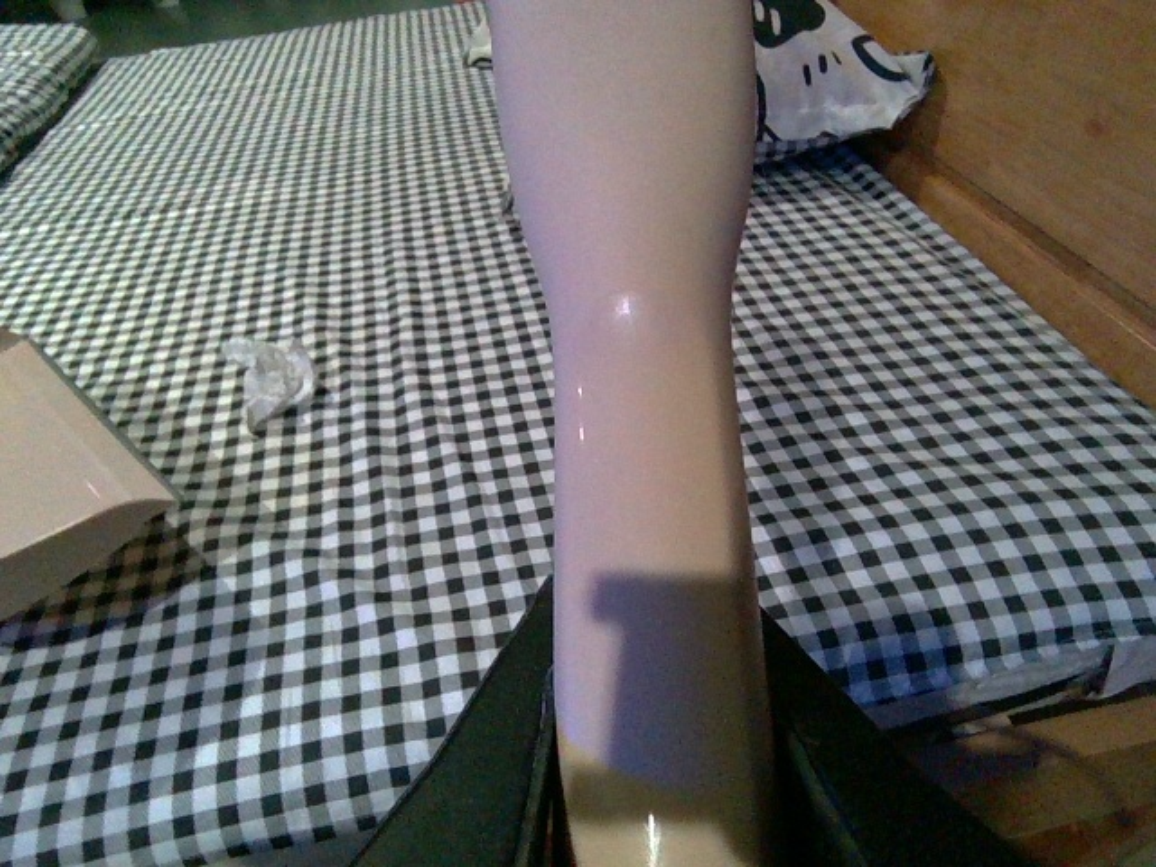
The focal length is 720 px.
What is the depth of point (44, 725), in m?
0.379
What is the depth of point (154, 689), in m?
0.389
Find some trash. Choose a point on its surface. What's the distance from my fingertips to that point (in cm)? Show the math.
Where the fingertips would meet: at (633, 602), depth ~ 10.0 cm
Trash: at (279, 374), depth ~ 54.1 cm
Ahead = object depth - fingertip depth = 54.1 - 10.0 = 44.1 cm
Right of the fingertips ~ -23.3 cm
Down from the fingertips ~ -7.3 cm
Total distance = sqrt(ahead**2 + right**2 + down**2) = sqrt(44.1**2 + (-23.3)**2 + (-7.3)**2) = 50.4 cm
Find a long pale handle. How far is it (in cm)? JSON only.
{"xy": [624, 94], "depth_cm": 9.5}
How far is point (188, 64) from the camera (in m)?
1.238
